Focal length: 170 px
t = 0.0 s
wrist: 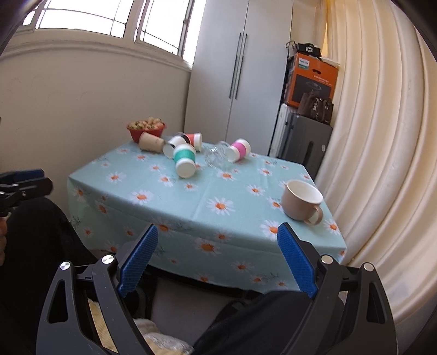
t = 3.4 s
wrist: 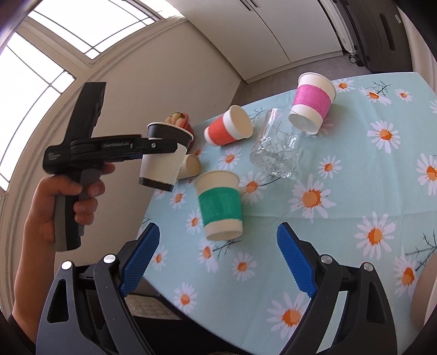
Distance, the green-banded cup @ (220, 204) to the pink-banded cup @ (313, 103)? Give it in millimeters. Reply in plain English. Estimated: 207 mm.
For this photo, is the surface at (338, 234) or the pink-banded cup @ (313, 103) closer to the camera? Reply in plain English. Going with the surface at (338, 234).
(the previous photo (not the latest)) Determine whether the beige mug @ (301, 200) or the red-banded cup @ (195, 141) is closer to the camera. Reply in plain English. That's the beige mug.
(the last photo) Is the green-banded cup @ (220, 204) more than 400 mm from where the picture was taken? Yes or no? No
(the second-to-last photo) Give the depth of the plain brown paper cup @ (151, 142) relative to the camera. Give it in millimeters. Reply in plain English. 570 mm from the camera.
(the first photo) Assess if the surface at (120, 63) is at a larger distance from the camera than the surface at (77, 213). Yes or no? Yes
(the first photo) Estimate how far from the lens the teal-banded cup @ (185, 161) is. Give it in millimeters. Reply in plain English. Approximately 443 mm.
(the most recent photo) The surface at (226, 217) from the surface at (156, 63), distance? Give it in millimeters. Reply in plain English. Close to 1039 mm.
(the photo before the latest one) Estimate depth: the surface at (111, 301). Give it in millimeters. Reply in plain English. 42 mm.
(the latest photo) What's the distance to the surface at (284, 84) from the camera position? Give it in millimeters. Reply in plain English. I'd estimate 1075 mm.
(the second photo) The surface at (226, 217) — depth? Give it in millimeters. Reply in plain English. Looks like 219 mm.
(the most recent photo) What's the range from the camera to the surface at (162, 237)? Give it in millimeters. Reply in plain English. About 371 mm from the camera.
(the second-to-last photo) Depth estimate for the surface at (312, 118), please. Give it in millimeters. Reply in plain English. The surface at (312, 118) sits about 1135 mm away.
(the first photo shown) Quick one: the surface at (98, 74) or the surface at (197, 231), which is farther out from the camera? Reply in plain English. Looks like the surface at (98, 74).
